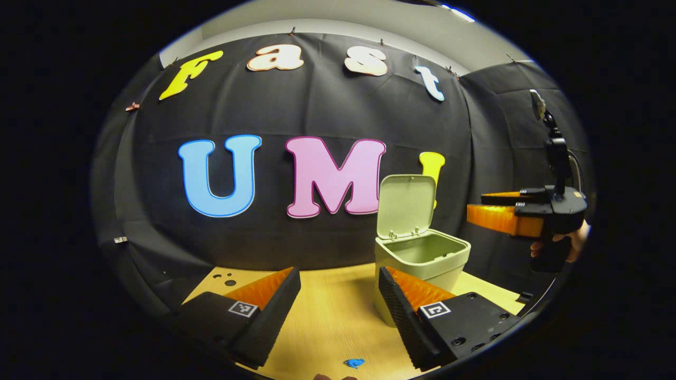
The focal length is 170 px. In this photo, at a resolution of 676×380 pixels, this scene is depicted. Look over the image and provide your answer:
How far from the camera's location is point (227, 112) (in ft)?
1.41

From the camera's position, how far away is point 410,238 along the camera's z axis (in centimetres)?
45.8

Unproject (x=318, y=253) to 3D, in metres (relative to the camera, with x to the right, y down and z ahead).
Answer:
(-0.076, 0.256, 0.624)

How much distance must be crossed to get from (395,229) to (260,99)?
2.160ft

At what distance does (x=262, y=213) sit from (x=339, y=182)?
0.952 feet

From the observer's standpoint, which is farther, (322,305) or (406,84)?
(406,84)

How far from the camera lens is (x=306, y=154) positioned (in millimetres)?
535

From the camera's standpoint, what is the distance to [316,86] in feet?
1.64

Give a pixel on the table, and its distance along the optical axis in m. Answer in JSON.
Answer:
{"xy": [327, 316], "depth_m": 0.376}

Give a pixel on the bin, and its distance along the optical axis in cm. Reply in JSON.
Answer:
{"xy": [422, 258], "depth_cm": 47.7}

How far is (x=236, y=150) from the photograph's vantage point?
1.513ft

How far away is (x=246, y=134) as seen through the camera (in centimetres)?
46.7

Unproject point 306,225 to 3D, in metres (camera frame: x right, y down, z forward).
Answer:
(-0.112, 0.120, 0.584)

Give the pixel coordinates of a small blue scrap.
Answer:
(355,363)

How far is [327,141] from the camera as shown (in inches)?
21.64

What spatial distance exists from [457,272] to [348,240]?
1.407 ft

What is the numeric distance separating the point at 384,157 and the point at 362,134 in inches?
5.00

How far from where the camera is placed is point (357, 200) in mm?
605

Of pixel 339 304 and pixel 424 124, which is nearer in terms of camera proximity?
pixel 339 304

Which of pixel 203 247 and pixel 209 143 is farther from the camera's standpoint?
pixel 203 247
